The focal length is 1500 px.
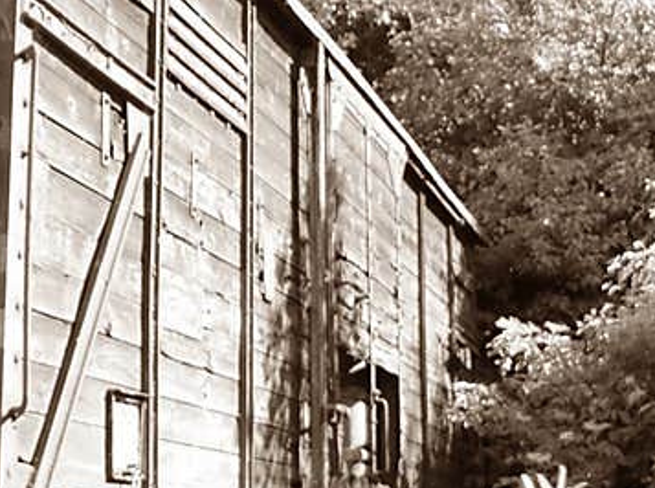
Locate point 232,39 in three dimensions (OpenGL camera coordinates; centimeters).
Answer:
(-53, 113, -831)

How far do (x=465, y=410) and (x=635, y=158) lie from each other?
12.9 feet

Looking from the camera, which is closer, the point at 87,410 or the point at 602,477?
the point at 87,410

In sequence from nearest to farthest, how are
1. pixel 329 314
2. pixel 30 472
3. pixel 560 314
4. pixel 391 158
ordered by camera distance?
pixel 30 472, pixel 329 314, pixel 391 158, pixel 560 314

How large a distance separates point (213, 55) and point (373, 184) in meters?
3.57

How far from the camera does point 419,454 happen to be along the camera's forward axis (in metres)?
12.7

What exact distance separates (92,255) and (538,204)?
9.99 m

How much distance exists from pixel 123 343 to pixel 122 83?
113 cm

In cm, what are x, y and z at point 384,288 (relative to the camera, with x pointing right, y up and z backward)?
(43, -35, -1167)

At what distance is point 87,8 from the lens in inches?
247

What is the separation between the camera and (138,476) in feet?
21.1

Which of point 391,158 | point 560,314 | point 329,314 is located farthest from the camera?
point 560,314

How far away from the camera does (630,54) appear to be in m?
16.2

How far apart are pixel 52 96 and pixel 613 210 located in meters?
10.2

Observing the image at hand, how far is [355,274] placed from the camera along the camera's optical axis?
34.6ft

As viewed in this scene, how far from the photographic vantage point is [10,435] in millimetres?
5193

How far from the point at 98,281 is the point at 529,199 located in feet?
34.0

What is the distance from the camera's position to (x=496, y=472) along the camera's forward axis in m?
15.2

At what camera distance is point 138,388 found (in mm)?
6563

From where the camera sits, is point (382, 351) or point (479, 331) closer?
point (382, 351)

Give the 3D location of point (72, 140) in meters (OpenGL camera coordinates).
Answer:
(-1.03, 0.42, -6.02)

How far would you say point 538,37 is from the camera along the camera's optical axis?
16.5 meters

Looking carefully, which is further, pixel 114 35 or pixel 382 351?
pixel 382 351
